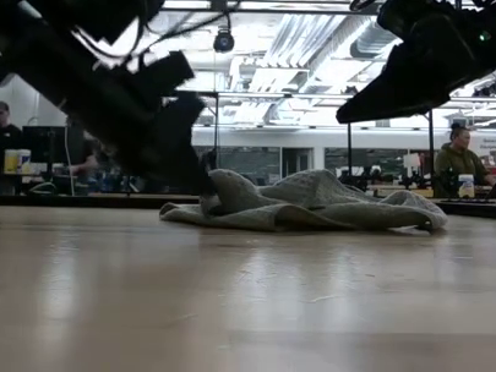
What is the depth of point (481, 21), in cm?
35.3
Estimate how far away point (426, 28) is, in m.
0.305
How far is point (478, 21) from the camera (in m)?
0.355
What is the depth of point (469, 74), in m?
0.297
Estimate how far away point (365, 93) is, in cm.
38.0
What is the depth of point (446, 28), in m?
0.301
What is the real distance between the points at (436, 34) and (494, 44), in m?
0.090
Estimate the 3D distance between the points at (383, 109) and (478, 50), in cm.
9.1
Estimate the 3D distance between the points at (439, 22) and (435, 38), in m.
0.012
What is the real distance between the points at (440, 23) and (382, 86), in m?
0.081
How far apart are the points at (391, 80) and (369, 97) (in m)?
0.024
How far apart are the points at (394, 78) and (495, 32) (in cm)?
8.7
